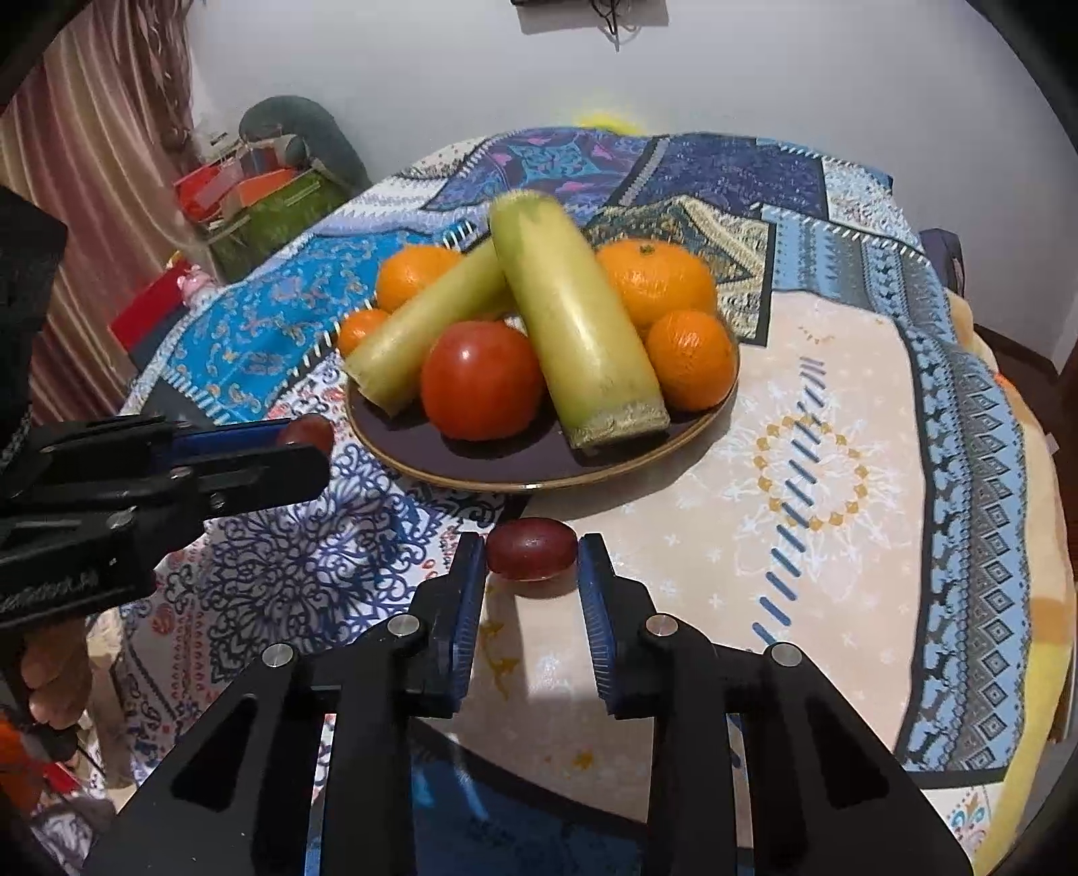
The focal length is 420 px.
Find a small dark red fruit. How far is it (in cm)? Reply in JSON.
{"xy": [529, 548], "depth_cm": 11.9}
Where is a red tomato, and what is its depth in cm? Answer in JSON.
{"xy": [480, 381], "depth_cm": 14.2}
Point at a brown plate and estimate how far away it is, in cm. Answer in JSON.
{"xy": [533, 460], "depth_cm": 15.1}
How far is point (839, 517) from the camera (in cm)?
12.6
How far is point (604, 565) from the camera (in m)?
0.099
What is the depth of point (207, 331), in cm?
28.2
